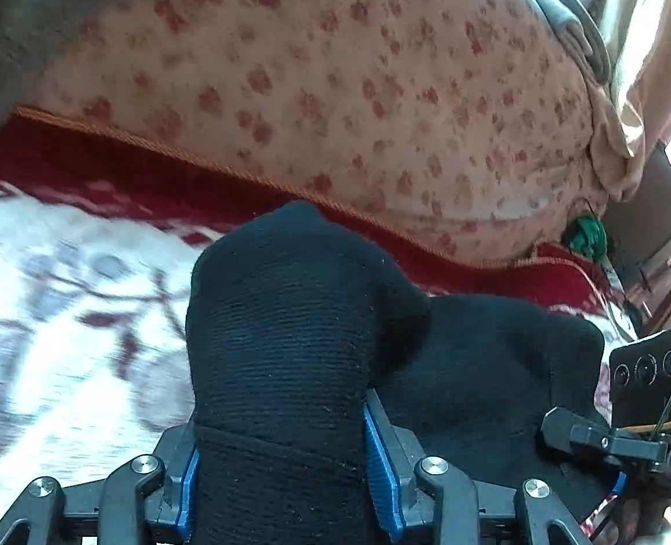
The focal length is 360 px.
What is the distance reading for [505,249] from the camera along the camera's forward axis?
59.3 centimetres

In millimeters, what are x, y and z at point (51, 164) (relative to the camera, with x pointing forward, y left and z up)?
(251, 265, 116)

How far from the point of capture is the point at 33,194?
22.0 centimetres

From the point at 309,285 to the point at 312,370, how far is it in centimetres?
2.9

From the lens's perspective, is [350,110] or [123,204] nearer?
[123,204]

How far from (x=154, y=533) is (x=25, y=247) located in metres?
0.219

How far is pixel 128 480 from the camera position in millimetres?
63

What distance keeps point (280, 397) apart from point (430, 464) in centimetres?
4.6

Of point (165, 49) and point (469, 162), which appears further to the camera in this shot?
point (469, 162)

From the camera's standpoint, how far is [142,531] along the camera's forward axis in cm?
5.1

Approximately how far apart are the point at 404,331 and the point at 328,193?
0.296m

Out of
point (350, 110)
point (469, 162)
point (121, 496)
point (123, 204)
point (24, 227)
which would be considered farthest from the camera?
point (469, 162)

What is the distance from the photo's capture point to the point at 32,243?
178 millimetres

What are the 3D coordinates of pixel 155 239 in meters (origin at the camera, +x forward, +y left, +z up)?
(0.254, 0.140, 0.029)

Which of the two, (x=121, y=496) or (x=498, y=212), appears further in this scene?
(x=498, y=212)

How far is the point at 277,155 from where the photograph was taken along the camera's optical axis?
0.376 m

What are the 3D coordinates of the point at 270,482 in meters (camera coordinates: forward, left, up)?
(0.078, 0.015, -0.053)

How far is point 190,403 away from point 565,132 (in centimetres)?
79.6

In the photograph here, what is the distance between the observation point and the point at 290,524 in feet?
0.240

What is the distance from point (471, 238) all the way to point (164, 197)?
0.450 metres

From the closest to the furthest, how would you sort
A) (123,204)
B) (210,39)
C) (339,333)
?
(339,333)
(123,204)
(210,39)

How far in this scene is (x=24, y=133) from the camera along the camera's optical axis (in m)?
0.232

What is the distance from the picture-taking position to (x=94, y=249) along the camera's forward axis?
0.685 ft
